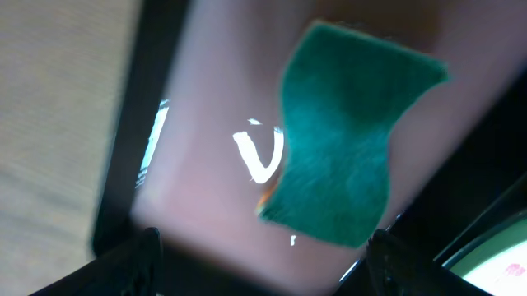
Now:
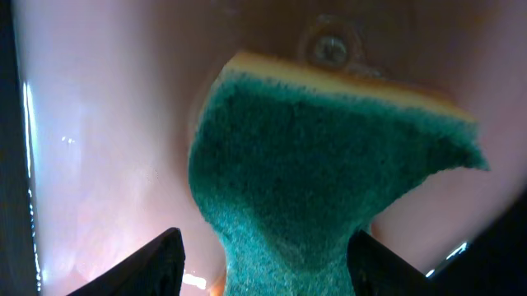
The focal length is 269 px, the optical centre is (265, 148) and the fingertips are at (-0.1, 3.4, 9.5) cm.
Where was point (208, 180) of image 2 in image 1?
[293, 85]
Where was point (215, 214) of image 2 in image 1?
[289, 109]
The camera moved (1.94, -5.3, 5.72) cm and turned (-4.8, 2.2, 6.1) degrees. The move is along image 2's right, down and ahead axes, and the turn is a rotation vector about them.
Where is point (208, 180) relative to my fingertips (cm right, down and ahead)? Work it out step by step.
Match in image 1: (293, 85)
Lens distortion: small
Corrected for the turn = (293, 85) rotated by (4.8, -2.2, -6.1) degrees = (275, 59)
Shift in y = 59 - 180 = -121 px
Pixels from centre = 59 - 148 = -89 px
Depth = (focal length * move down - pixels from centre * move ahead) / shift = (269 * (-5.3) - (-89) * 5.72) / (-121) = (-1425.7 - (-509.08)) / (-121) = -916.62 / (-121) = 7.6 cm
Right of the camera = (x - centre x) * depth / focal length = (208 - 265) * 7.6 / 269 = -1.6 cm
Down from the camera = (y - centre y) * depth / focal length = (180 - 148) * 7.6 / 269 = 0.9 cm
From the fingertips = (right, down, depth) - fingertips = (-1.6, 0.9, 7.6) - (-0.1, 3.4, 9.5) = (-1.5, -2.5, -1.9) cm
Between the fingers? no
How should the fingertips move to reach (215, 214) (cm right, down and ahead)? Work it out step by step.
Match in image 1: (289, 109)
Lens distortion: small
Corrected for the turn = (289, 109) rotated by (4.8, -2.2, -6.1) degrees = (273, 84)
Shift in y = 84 - 214 = -130 px
Pixels from centre = 84 - 148 = -64 px
Depth = (focal length * move down - pixels from centre * move ahead) / shift = (269 * (-5.3) - (-64) * 5.72) / (-130) = (-1425.7 - (-366.08)) / (-130) = -1059.62 / (-130) = 8.2 cm
Right of the camera = (x - centre x) * depth / focal length = (215 - 265) * 8.2 / 269 = -1.5 cm
Down from the camera = (y - centre y) * depth / focal length = (214 - 148) * 8.2 / 269 = 2.0 cm
From the fingertips = (right, down, depth) - fingertips = (-1.5, 2.0, 8.2) - (-0.1, 3.4, 9.5) = (-1.4, -1.4, -1.3) cm
Between the fingers? no
